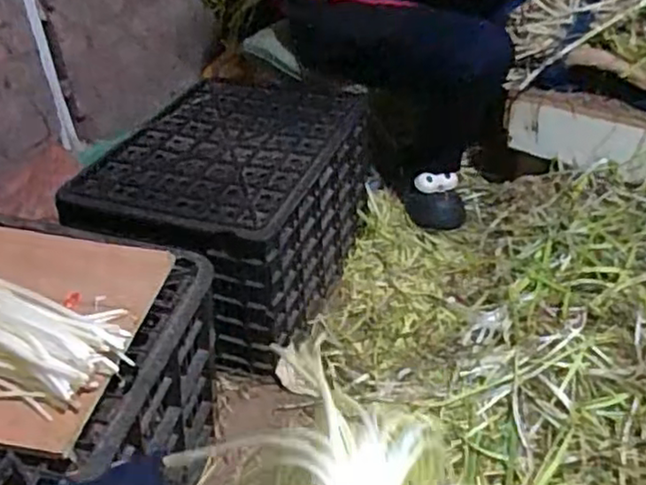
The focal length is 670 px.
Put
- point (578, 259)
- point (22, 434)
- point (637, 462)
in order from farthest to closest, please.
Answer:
point (578, 259) → point (637, 462) → point (22, 434)

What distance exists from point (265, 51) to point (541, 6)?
0.57 metres

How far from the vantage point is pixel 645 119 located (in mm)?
1176

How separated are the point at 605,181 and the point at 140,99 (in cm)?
116.1

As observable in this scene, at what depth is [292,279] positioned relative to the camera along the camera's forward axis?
3.317ft

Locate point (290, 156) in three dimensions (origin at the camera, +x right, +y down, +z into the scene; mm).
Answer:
(-52, -138, 1064)

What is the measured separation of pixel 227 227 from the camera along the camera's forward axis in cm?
88.9

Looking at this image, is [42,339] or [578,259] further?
[578,259]

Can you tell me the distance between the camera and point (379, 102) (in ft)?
4.85

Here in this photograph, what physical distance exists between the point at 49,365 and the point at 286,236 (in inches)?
16.38

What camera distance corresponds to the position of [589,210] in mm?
1137

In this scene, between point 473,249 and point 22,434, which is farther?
point 473,249

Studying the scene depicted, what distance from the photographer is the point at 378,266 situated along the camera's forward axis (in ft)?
4.10

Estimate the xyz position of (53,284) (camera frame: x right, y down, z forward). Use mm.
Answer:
(-298, 46, 737)

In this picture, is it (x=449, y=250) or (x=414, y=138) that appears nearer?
(x=449, y=250)

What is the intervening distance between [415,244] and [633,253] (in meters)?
0.39

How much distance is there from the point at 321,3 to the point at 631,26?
1.934ft

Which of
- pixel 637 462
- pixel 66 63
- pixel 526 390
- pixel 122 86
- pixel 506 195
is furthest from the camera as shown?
pixel 122 86

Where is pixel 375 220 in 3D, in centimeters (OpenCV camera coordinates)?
(10.6, -4.4, 134.3)

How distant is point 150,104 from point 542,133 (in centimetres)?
101.9

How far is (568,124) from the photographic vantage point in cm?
124.0

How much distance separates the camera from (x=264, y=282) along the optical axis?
92.5cm

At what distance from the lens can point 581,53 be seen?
1210mm
